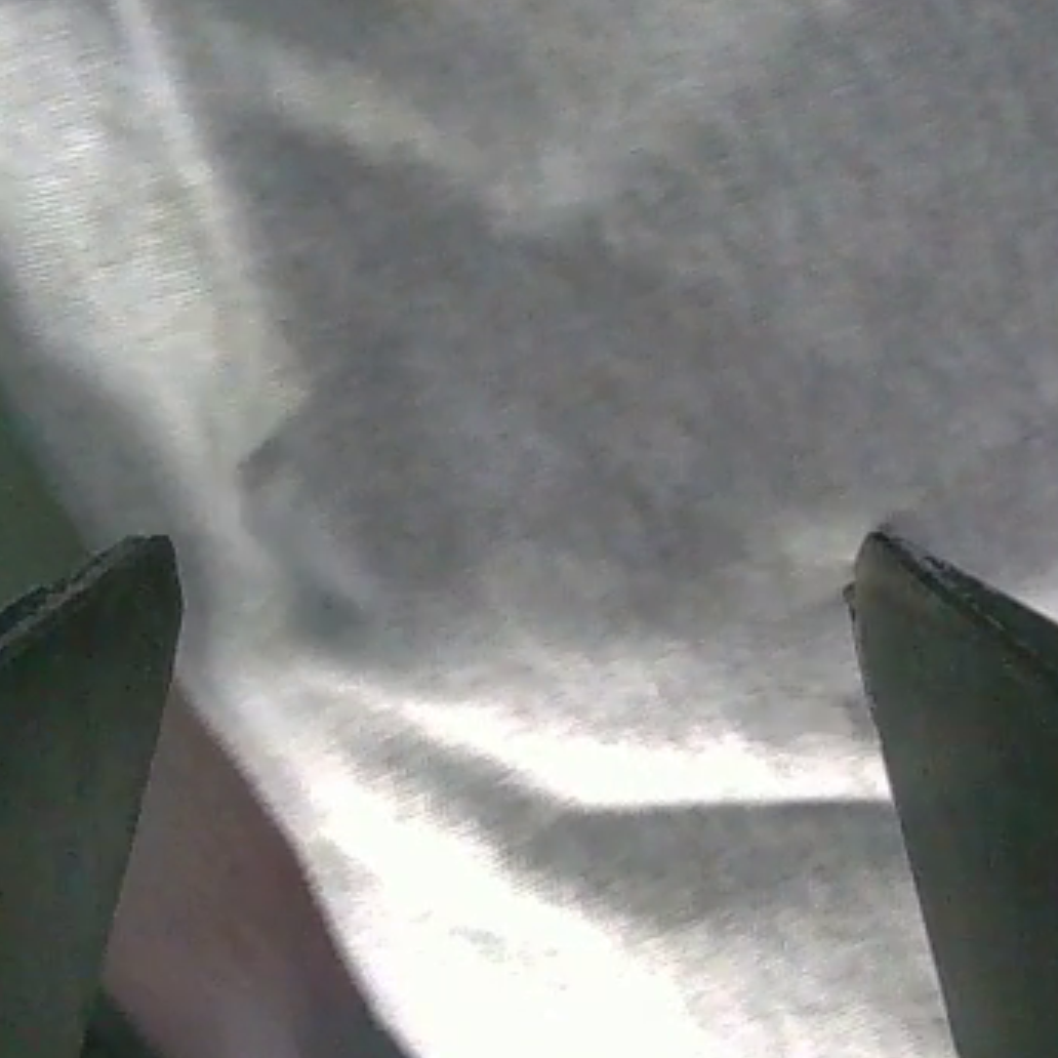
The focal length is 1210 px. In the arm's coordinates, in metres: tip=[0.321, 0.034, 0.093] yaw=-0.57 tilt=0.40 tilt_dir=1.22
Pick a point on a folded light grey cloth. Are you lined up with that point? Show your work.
Folded light grey cloth: at (755, 229)
Going straight down, the gripper lands at: (511, 556)
Offset right in the picture ≈ 0.027 m
Offset up in the picture ≈ 0.041 m
Picture right, in the arm's axes = (cos(yaw), sin(yaw)) = (cos(-0.57), sin(-0.57)) = (0.842, -0.540)
Picture up, in the arm's axes = (-sin(yaw), cos(yaw)) = (0.540, 0.842)
Move = offset right * picture right + offset up * picture up = 0.027 * (0.842, -0.540) + 0.041 * (0.540, 0.842) = (0.045, 0.020) m
Target = tip + move = (0.321, 0.034) + (0.045, 0.020) = (0.366, 0.054) m
Length of the move = sqrt(0.045^2 + 0.020^2) = 0.049 m
Lined up (within 0.02 m)? 0.049 >= 0.02, so no
